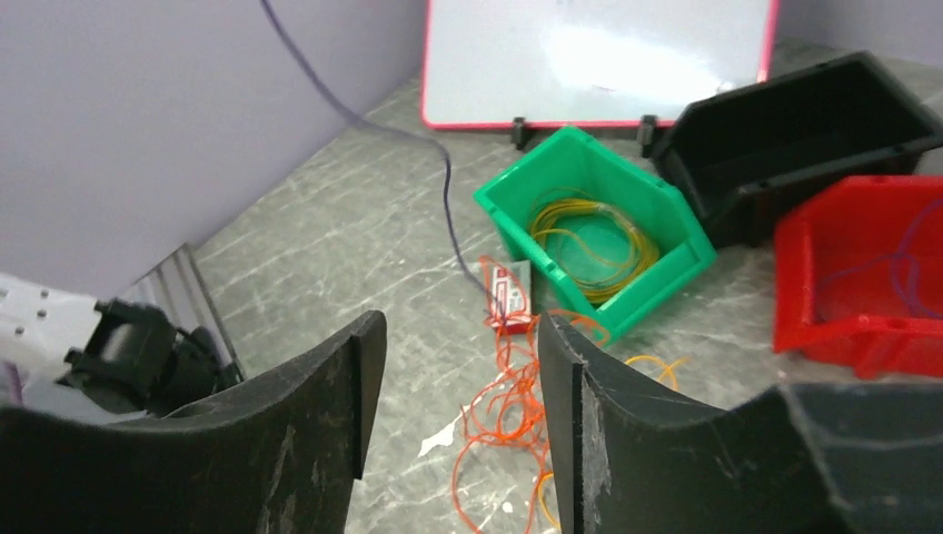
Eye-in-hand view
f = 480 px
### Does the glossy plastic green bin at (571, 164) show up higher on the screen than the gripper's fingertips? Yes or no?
Yes.

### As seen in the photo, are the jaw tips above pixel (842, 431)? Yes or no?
Yes.

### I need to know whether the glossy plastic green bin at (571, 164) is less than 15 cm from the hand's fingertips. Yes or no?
No

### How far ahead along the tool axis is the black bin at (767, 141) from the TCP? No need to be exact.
It's 31 cm.

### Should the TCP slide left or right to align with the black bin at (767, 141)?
I'm going with right.

